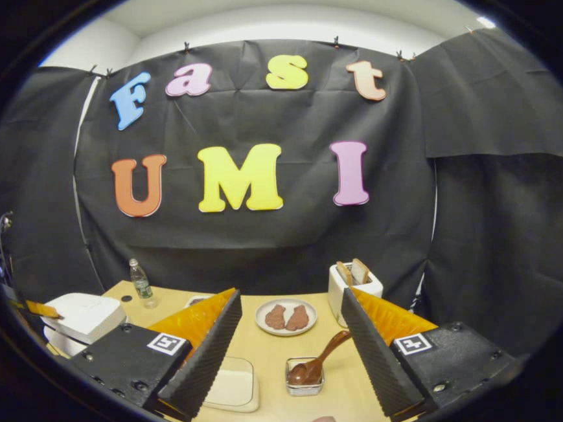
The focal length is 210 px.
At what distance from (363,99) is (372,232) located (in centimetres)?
73.5

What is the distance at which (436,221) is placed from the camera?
0.82 m

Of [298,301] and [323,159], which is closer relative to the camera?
[298,301]

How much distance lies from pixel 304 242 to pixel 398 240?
0.45m

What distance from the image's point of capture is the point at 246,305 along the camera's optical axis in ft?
2.16

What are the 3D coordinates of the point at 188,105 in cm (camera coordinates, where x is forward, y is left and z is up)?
(77.6, 42.8, 54.6)

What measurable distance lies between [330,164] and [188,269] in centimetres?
80.0

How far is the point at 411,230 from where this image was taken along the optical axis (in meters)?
0.86

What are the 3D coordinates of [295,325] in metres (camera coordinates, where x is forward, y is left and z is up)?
(0.524, -0.037, -0.380)

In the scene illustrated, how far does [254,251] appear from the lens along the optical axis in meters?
0.84

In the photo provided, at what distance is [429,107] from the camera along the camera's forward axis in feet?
2.50

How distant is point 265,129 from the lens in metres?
0.82

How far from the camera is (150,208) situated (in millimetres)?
796

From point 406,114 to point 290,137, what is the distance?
64.9 cm

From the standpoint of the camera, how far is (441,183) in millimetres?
785

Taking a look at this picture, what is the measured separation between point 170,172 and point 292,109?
2.023 feet

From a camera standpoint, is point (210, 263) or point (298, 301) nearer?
point (298, 301)

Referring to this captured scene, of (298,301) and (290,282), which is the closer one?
(298,301)

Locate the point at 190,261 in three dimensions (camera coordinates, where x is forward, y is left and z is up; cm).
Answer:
(82.5, 39.8, -24.6)

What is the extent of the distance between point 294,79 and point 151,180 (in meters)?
0.84

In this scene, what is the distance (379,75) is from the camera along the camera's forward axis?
0.82 m
